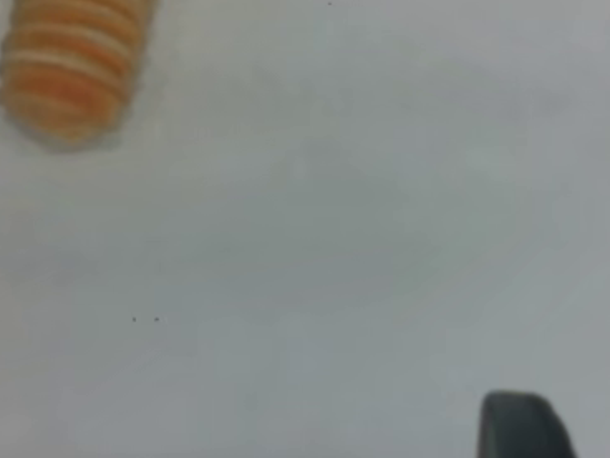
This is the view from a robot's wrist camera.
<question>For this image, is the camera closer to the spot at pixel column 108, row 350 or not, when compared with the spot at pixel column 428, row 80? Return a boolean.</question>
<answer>true</answer>
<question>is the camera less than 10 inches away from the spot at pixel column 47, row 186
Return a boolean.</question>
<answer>false</answer>
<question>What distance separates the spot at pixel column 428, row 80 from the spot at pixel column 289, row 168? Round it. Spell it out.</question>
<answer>three inches</answer>
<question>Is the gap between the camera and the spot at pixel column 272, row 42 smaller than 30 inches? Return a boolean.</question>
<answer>true</answer>
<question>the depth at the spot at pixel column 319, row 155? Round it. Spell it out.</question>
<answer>nineteen inches</answer>
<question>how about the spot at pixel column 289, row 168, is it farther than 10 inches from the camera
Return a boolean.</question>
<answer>true</answer>
